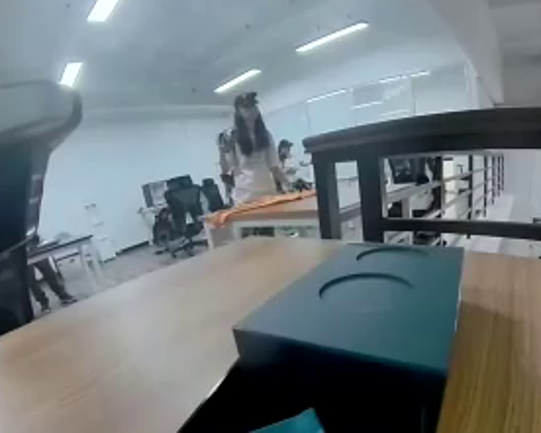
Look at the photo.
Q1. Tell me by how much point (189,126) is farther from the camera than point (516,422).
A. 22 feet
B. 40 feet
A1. A

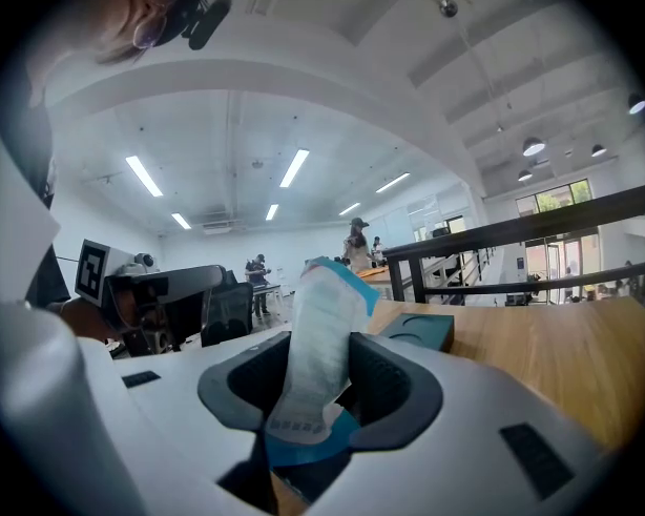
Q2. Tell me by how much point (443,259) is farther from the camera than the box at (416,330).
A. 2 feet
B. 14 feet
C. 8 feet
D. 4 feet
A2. D

